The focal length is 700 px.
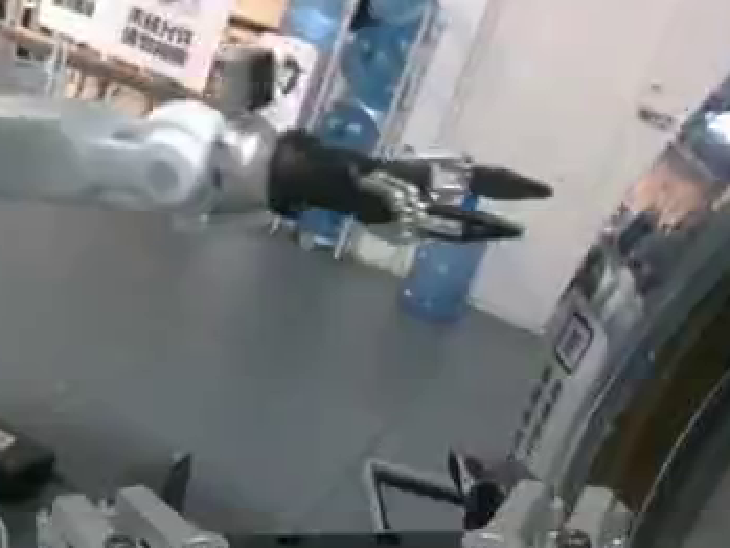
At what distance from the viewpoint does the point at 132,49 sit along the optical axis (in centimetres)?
291.6

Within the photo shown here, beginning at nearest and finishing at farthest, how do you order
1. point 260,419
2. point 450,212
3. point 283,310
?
point 450,212
point 260,419
point 283,310

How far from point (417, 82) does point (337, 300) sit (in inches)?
35.32

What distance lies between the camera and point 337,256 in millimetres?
2851

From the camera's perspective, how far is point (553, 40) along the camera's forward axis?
2.56 meters

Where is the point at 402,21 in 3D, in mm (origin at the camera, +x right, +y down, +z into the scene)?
(125, -891, 2527)

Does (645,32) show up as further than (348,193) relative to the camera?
Yes

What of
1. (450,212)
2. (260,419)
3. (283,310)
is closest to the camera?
(450,212)

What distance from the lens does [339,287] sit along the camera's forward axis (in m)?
2.54

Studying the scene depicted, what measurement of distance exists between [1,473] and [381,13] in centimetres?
208.5

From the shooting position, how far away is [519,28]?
2.58 metres

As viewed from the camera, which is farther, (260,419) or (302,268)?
(302,268)

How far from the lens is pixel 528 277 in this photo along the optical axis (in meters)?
2.76

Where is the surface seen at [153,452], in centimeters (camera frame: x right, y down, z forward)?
(-37.2, 31.4, 117.3)

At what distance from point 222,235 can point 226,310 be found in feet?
2.37

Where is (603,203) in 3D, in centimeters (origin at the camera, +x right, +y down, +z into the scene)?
(86.3, -25.2, 264.6)

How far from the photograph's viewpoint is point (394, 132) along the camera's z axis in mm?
2681

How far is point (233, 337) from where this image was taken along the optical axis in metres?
1.76

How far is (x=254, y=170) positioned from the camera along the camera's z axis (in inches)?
21.93

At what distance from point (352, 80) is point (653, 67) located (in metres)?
1.04

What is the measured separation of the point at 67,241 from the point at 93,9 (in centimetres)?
147.8

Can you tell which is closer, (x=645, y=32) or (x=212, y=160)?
(x=212, y=160)

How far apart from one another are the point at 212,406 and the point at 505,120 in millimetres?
1723
